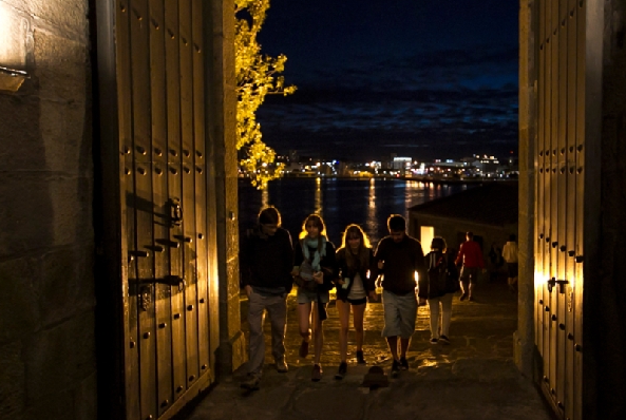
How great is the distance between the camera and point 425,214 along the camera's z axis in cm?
2503

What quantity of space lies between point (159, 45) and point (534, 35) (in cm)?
345

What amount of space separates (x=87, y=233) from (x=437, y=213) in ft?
70.2

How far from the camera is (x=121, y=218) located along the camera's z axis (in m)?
3.94

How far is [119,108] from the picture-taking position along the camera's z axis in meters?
3.98

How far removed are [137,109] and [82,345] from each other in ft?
5.25

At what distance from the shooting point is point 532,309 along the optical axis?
6.36 m

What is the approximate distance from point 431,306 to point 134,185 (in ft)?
15.8

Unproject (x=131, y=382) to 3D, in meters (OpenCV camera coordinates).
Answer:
(-1.15, 1.09, 4.25)

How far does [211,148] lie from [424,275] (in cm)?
247

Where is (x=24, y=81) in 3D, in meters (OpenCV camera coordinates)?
(-1.41, -0.63, 3.29)

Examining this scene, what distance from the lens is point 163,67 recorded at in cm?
501

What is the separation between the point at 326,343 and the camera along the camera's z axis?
849 centimetres

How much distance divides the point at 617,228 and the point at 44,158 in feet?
10.1

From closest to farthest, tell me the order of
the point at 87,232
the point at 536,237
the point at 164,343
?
the point at 87,232 < the point at 164,343 < the point at 536,237

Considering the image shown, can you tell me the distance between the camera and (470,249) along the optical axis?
12.9 metres

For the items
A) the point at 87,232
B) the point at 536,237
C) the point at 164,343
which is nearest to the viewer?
the point at 87,232

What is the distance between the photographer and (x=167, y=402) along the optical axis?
4.95 m

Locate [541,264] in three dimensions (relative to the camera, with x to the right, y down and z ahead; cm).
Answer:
(197, 47, 579)

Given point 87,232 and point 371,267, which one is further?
point 371,267

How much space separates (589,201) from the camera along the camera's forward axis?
3.81 m

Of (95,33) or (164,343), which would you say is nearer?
(95,33)

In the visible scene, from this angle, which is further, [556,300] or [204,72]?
[204,72]
